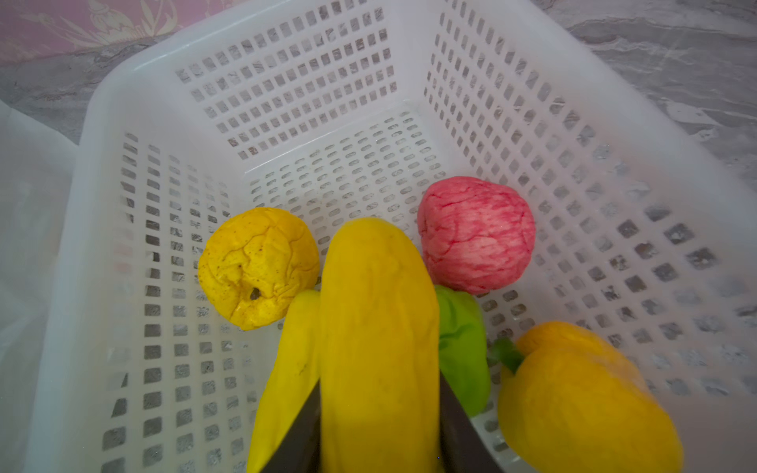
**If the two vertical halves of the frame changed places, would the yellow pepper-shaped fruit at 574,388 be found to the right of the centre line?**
no

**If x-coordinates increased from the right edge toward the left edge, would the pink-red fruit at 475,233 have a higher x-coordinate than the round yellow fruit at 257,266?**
no

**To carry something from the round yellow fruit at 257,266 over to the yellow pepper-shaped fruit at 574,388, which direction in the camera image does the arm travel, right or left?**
right

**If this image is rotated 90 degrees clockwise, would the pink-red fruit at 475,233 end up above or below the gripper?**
below

